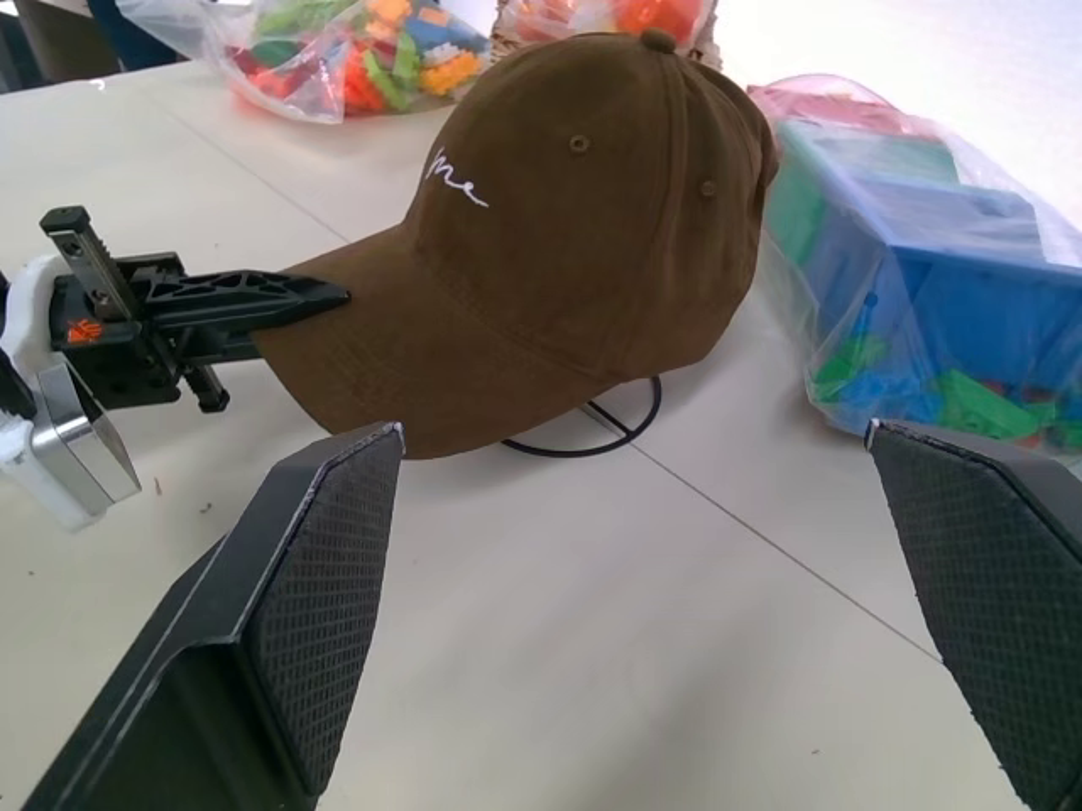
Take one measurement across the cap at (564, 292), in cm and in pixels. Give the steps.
Physical size ≈ 13.6 cm
Endpoints: (428, 158), (650, 376)
Apparent size = √((650 − 428)² + (376 − 158)²) = 311 px
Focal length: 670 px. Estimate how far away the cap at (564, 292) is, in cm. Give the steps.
Distance from the camera = focal length × physical size ÷ apparent size = 670 × 13.6 ÷ 311 = 29.3 cm
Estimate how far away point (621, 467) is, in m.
0.362
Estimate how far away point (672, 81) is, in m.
0.263
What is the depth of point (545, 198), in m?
0.264
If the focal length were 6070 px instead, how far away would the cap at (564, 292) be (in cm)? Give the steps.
Distance from the camera = focal length × physical size ÷ apparent size = 6070 × 13.6 ÷ 311 = 265.4 cm
